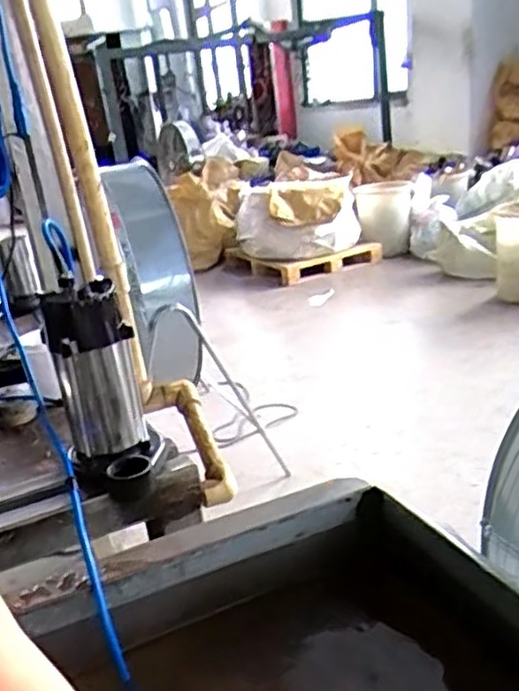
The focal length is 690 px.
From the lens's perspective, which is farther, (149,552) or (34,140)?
(34,140)

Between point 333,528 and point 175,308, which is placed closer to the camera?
point 333,528

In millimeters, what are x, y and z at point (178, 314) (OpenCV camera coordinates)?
(-245, -90, 2087)

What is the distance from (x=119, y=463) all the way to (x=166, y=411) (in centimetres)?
35.9

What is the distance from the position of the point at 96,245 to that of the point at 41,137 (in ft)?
0.564

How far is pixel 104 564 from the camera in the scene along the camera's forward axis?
26.96 inches

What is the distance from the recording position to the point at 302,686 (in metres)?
0.660

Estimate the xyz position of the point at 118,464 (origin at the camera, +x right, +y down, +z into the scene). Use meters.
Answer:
(-0.166, 0.141, 0.801)

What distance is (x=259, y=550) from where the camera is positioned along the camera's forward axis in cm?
72.4

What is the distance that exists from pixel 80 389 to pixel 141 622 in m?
0.274

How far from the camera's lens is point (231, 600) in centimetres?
72.9

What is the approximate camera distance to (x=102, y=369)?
81.9 cm

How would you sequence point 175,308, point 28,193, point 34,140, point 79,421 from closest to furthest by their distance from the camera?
point 79,421 → point 34,140 → point 28,193 → point 175,308

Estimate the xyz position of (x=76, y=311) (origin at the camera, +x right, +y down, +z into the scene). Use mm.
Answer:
(-205, -37, 774)

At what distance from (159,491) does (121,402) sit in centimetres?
12.3

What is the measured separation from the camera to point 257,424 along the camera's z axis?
94.83 inches

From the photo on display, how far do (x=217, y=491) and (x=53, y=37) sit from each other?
673 millimetres

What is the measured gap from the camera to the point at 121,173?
2.296 m

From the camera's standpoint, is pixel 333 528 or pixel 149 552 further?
pixel 333 528

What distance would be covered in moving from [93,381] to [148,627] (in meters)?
0.292

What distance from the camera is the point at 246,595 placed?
736 mm

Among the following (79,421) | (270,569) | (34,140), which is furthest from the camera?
(34,140)

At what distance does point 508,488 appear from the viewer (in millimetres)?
923
